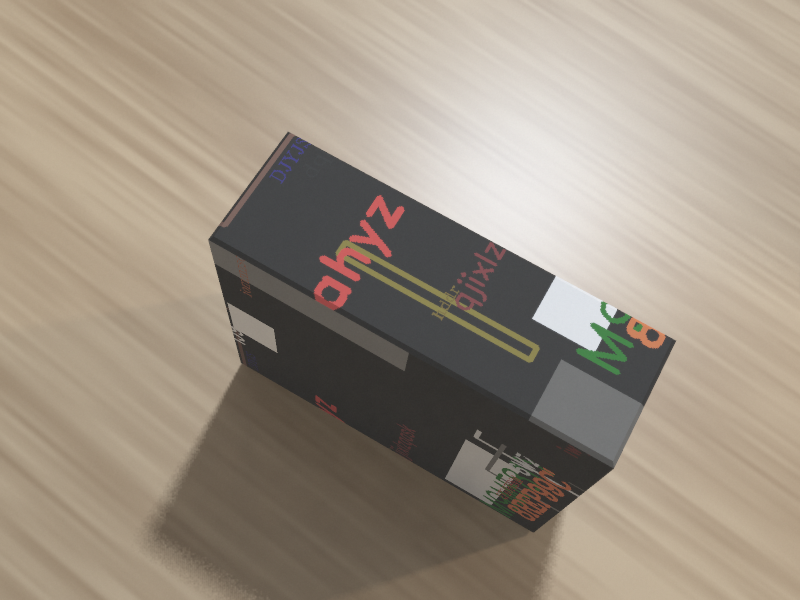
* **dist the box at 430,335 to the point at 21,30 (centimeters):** 17
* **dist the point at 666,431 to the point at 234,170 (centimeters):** 13
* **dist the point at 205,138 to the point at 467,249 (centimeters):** 11
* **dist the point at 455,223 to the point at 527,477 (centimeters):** 5
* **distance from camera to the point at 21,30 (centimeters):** 27
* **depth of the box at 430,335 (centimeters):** 17
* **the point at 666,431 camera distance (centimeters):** 24
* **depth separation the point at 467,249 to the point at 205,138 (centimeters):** 9
